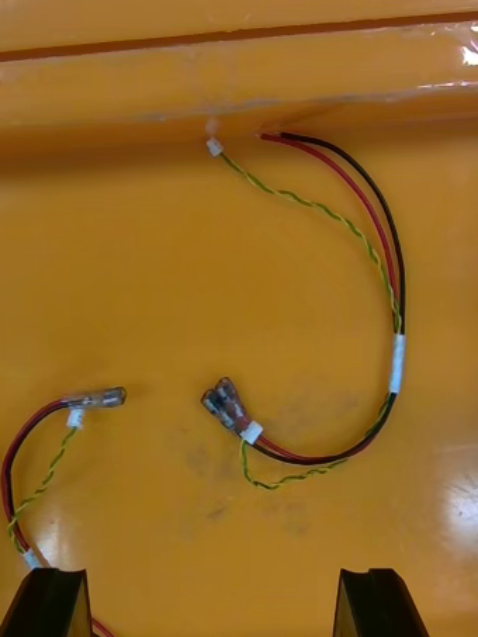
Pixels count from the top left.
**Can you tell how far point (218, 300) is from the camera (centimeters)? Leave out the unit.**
21.6

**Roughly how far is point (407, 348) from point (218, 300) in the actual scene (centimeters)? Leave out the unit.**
7.8

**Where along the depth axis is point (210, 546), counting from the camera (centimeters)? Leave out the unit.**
24.6

